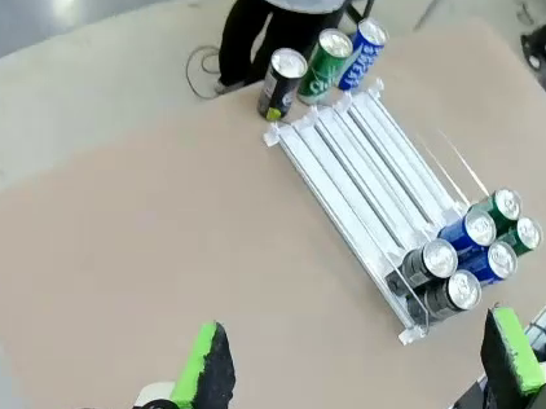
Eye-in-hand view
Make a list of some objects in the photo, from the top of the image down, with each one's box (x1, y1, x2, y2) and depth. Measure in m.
1. blue soda can: [339, 18, 387, 91], 0.710 m
2. green soda can: [298, 28, 353, 105], 0.664 m
3. black soda can: [257, 48, 308, 122], 0.648 m
4. white can rack: [264, 80, 468, 344], 0.750 m
5. green soda can: [475, 189, 521, 236], 0.644 m
6. blue soda can: [437, 210, 497, 260], 0.603 m
7. green soda can: [499, 217, 543, 256], 0.638 m
8. black soda can: [387, 238, 458, 295], 0.585 m
9. blue soda can: [459, 241, 518, 285], 0.596 m
10. black soda can: [422, 269, 481, 320], 0.578 m

